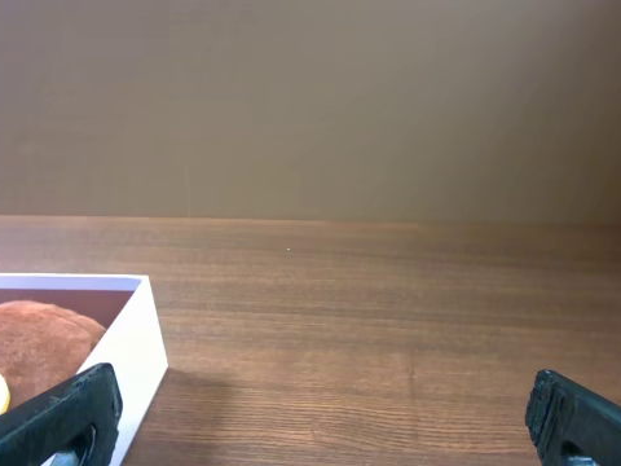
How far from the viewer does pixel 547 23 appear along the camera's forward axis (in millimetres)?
497

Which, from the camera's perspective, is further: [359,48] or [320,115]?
[320,115]

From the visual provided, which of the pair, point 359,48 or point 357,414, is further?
point 359,48

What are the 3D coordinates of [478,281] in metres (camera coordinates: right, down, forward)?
(0.192, 0.055, 0.471)

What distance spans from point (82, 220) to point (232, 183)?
23.7 cm

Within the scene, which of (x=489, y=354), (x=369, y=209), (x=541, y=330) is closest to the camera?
(x=489, y=354)

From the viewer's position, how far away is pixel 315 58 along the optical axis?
1.756 ft

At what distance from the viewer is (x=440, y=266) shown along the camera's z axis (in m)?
0.503

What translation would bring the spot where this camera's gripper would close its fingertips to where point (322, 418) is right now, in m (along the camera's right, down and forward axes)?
(0.005, 0.102, 0.213)

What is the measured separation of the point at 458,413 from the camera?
1.012 ft

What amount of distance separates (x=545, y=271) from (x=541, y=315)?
99 millimetres

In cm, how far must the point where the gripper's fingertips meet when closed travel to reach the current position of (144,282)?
25.3

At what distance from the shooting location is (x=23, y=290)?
0.329 m

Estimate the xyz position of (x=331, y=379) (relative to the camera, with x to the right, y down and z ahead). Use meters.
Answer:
(0.018, 0.120, 0.344)

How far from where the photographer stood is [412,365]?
0.355 m

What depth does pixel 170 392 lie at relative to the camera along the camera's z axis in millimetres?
335

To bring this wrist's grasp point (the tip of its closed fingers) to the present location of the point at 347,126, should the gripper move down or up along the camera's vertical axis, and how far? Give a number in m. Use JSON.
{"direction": "up", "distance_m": 0.181}

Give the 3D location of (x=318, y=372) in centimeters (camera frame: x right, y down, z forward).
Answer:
(0.7, 11.6, 35.2)

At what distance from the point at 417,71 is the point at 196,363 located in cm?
43.1

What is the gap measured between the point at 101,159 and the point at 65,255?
15.4 centimetres

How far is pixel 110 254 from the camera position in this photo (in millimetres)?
547

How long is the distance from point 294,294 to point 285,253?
0.095 meters

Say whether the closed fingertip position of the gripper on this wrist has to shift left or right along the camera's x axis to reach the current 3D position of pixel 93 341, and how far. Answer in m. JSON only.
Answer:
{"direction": "left", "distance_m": 0.152}

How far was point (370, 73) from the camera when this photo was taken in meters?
0.539

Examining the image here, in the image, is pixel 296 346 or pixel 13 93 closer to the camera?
pixel 296 346

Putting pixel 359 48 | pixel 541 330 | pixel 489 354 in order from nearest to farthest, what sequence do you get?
pixel 489 354, pixel 541 330, pixel 359 48

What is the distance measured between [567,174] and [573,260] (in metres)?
0.143
